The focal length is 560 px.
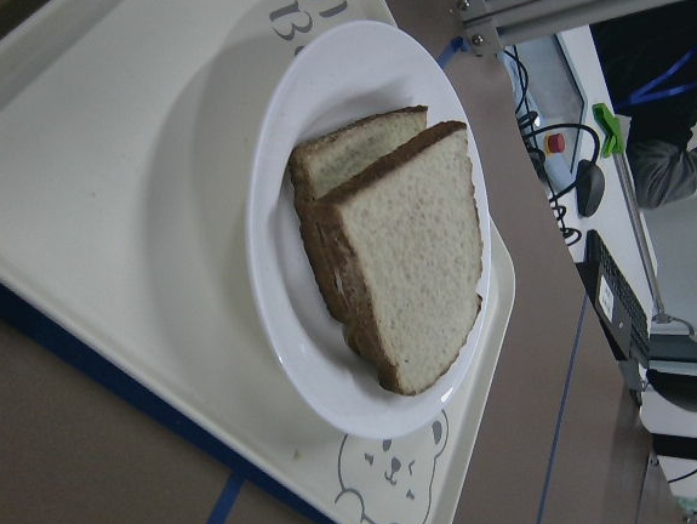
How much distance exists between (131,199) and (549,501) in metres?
0.53

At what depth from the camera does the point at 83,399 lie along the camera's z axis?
0.21 meters

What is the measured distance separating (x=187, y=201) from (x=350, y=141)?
95 mm

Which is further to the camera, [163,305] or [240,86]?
[240,86]

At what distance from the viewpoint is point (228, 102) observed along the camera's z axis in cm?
26.2

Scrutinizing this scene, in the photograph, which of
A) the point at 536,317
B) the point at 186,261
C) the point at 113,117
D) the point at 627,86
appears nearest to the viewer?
the point at 113,117

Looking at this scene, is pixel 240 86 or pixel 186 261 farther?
pixel 240 86

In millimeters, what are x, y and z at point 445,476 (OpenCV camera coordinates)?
(70, 155, 409)

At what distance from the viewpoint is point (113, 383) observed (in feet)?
0.71

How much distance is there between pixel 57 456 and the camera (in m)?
0.20

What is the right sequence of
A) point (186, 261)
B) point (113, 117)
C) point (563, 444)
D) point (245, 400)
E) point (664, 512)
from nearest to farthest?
1. point (113, 117)
2. point (186, 261)
3. point (245, 400)
4. point (563, 444)
5. point (664, 512)

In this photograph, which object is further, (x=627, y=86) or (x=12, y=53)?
(x=627, y=86)

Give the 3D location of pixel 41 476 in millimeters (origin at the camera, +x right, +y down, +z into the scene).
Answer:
(-107, 75, 195)

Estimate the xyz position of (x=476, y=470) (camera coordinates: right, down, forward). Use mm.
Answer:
(103, 167, 456)

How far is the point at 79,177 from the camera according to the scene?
0.20 metres

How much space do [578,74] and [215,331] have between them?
950 millimetres

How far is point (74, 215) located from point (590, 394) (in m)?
0.66

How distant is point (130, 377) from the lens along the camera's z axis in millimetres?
222

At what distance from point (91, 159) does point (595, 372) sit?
0.68 metres

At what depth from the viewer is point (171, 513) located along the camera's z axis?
23.5 centimetres

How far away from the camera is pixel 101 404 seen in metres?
0.21

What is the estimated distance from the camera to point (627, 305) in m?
1.05

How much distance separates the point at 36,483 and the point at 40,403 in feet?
0.09
